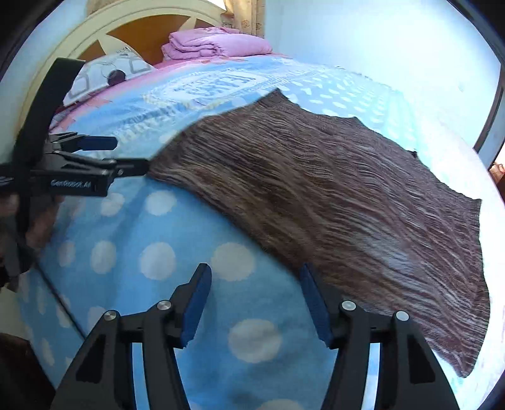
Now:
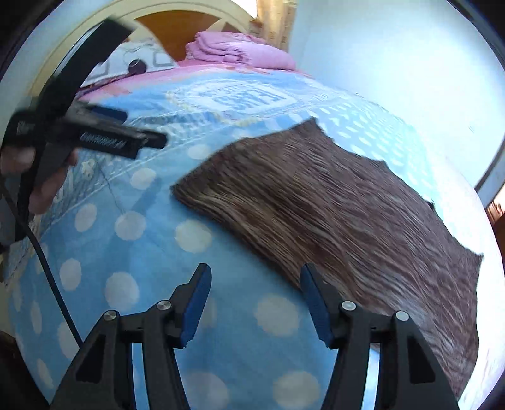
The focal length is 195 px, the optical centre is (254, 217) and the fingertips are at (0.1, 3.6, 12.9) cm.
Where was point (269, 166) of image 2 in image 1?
[227, 135]
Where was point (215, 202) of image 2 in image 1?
[179, 173]
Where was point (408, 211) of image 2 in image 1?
[381, 157]
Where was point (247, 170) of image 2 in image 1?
[206, 141]
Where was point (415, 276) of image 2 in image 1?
[392, 219]
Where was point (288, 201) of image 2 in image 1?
[243, 160]
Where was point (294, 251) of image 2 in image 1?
[247, 201]
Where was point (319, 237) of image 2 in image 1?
[273, 186]
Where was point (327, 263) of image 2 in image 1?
[282, 209]
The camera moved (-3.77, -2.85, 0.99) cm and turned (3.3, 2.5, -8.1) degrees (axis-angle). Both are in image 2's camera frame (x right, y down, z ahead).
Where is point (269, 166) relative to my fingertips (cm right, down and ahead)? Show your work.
In image 1: (227, 135)
Lens distortion: small
Corrected for the turn = (227, 135) rotated by (-3.3, -2.5, 8.1) degrees = (230, 144)
Shift in x = 230 − 269 = -39 px
Pixels from centre = 230 − 254 = -24 px
Depth = (focal length × move right − pixels from centre × move ahead) / shift = (195 × (-3.77) − (-24) × 0.99) / (-39) = (-735.15 − (-23.76)) / (-39) = -711.39 / (-39) = 18.2 cm
Right of the camera = (x − centre x) × depth / focal length = (269 − 254) × 18.2 / 195 = 1.4 cm
Down from the camera = (y − centre y) × depth / focal length = (166 − 217) × 18.2 / 195 = -4.8 cm
Offset = (right, down, depth) − fingertips = (1.4, -4.8, 18.2) − (0.1, 3.6, 12.9) = (1.3, -8.4, 5.3) cm
Would the fingertips close on that exact spot? no
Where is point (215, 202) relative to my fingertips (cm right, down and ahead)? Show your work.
In image 1: (179, 173)
Lens distortion: too large to triangulate
Estimated depth ≈ 14.4 cm
Right of the camera = (x − centre x) × depth / focal length = (215 − 254) × 14.4 / 195 = -2.9 cm
Down from the camera = (y − centre y) × depth / focal length = (202 − 217) × 14.4 / 195 = -1.1 cm
Offset = (right, down, depth) − fingertips = (-2.9, -1.1, 14.4) − (0.1, 3.6, 12.9) = (-3.0, -4.7, 1.5) cm
Would the fingertips close on that exact spot? no
